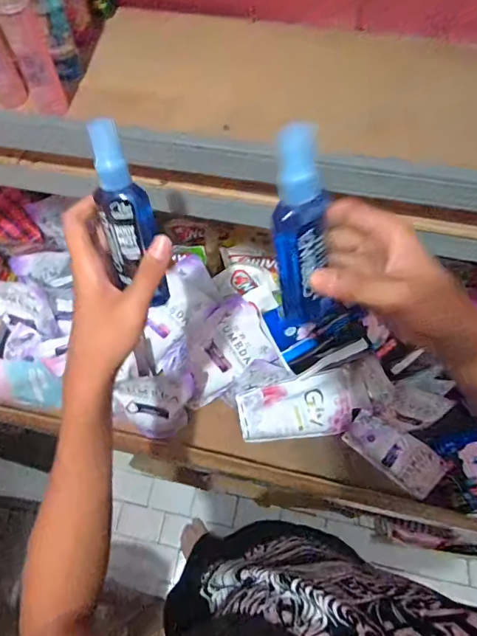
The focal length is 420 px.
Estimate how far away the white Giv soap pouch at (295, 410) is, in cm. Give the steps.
Opposite edges: (238, 420), (353, 401)
Actual size ≈ 19.6 cm
Size in the image = √((353 − 238)² + (420 − 401)²) = 117 px
Distance = focal length × actual size ÷ size in the image = 420 × 19.6 ÷ 117 = 70.4 cm
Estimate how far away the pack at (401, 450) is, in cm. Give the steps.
Opposite edges: (354, 419), (437, 485)
Actual size ≈ 17.7 cm
Size in the image = √((437 − 354)² + (485 − 419)²) = 106 px
Distance = focal length × actual size ÷ size in the image = 420 × 17.7 ÷ 106 = 70.1 cm
